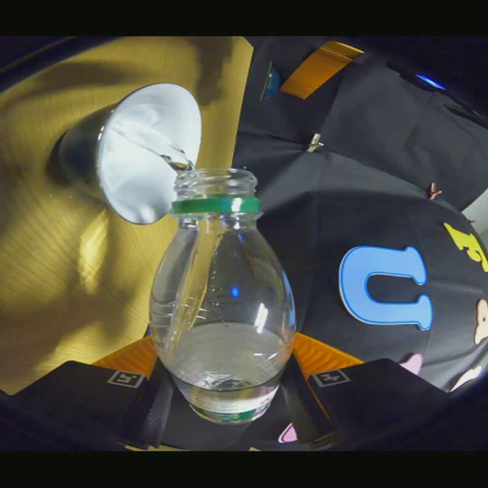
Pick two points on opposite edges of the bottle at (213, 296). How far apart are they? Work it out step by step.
Physical span ≈ 6.1 cm
Edge pixels: (150, 296), (292, 296)
Apparent span = 292 - 150 = 142 px
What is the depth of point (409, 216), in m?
0.46
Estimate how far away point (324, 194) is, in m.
0.56
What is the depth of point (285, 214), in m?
0.58
